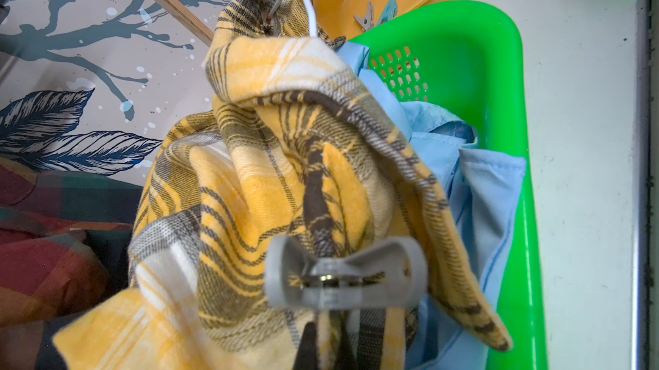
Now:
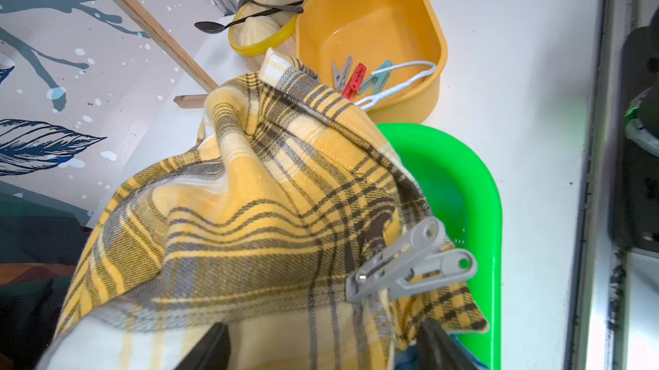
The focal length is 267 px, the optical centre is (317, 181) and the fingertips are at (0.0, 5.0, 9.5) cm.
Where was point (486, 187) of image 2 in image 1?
[503, 33]
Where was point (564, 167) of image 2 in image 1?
[615, 24]
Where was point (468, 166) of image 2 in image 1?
[482, 19]
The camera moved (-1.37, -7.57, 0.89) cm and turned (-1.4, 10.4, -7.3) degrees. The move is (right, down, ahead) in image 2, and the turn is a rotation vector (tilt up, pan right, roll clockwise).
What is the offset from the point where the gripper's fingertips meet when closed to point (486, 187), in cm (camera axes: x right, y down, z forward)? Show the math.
In image 1: (503, 33)
Lens distortion: small
Corrected for the turn = (503, 33) rotated by (1.4, -10.4, 7.3) degrees = (456, 60)
Disparity in y = 60 − 187 = -127 px
Pixels from centre = 60 − 181 = -121 px
Depth = (focal length × move down − pixels from centre × move ahead) / disparity = (267 × (-7.57) − (-121) × 0.89) / (-127) = (-2021.19 − (-107.69)) / (-127) = -1913.5 / (-127) = 15.1 cm
Right of the camera = (x − centre x) × depth / focal length = (486 − 317) × 15.1 / 267 = 9.6 cm
Down from the camera = (y − centre y) × depth / focal length = (187 − 181) × 15.1 / 267 = 0.3 cm
Offset = (right, down, depth) − fingertips = (9.6, 0.3, 15.1) − (0.0, 5.0, 9.5) = (9.6, -4.7, 5.6) cm
Between the fingers? no
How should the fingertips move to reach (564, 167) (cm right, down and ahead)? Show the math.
In image 1: (615, 24)
Lens distortion: small, but non-square pixels can throw off triangulation
Estimated depth ≈ 23.1 cm
Right of the camera = (x − centre x) × depth / focal length = (564 − 317) × 23.1 / 267 = 21.4 cm
Down from the camera = (y − centre y) × depth / focal length = (167 − 181) × 23.1 / 267 = -1.2 cm
Offset = (right, down, depth) − fingertips = (21.4, -1.2, 23.1) − (0.0, 5.0, 9.5) = (21.4, -6.2, 13.6) cm
Between the fingers? no
